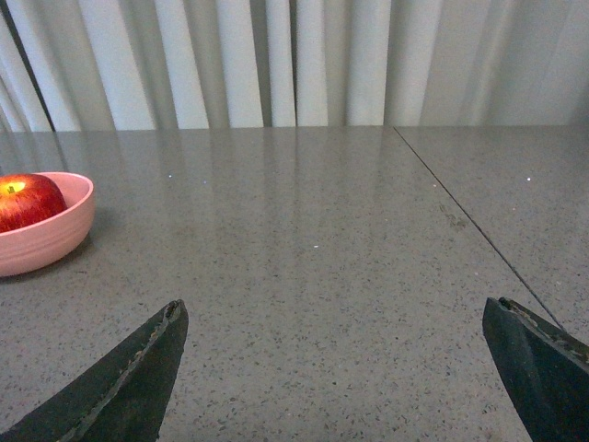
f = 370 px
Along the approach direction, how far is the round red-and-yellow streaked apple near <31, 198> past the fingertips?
Close to 22.2 cm.

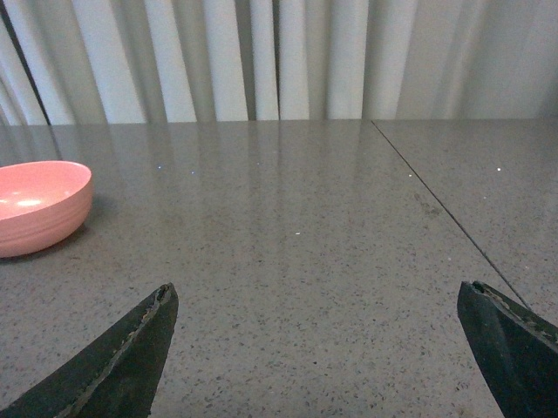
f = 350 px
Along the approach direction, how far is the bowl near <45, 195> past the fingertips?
Close to 26.6 cm.

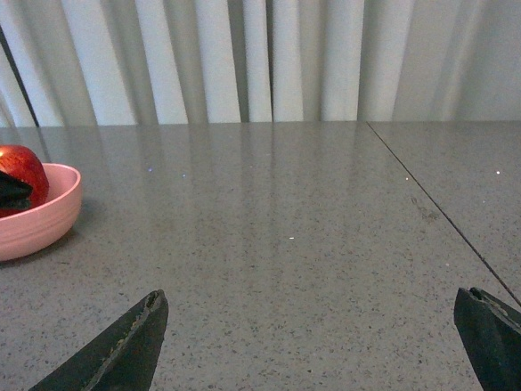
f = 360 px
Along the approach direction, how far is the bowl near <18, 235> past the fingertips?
Close to 16.8 cm.

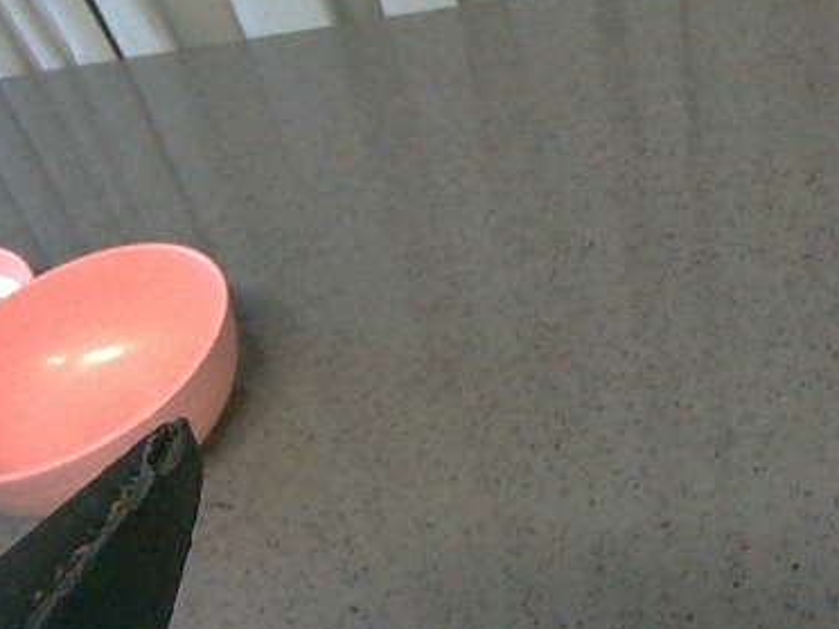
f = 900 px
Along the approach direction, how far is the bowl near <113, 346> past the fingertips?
Close to 26.9 cm.

